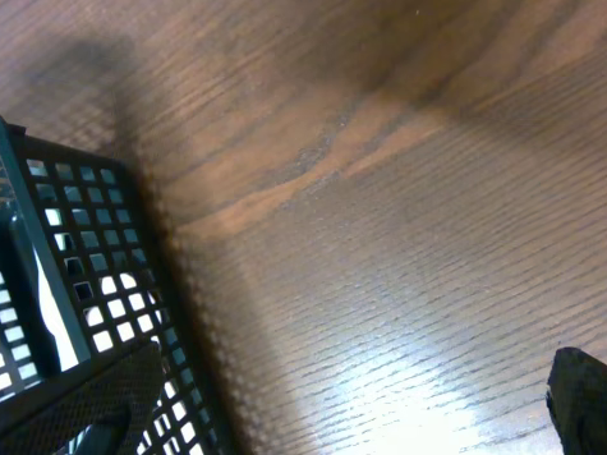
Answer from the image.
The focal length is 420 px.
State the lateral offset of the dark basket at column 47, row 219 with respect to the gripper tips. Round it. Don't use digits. left thirteen centimetres
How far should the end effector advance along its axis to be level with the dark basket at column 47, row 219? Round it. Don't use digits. nine centimetres
